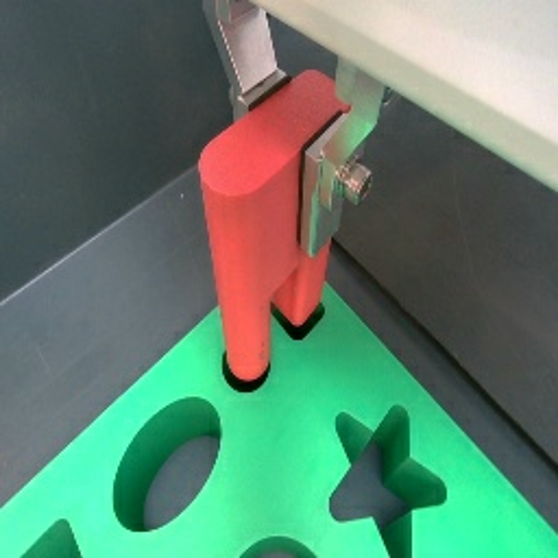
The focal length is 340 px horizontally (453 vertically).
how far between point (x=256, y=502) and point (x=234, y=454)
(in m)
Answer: 0.019m
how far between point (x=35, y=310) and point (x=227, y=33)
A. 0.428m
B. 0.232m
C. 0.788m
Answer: B
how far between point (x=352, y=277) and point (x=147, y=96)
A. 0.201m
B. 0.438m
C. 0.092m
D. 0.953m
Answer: A
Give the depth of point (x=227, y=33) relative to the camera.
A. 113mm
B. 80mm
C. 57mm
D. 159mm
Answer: A
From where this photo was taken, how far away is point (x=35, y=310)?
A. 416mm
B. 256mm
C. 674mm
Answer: B
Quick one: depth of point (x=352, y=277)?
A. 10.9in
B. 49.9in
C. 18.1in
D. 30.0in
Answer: A
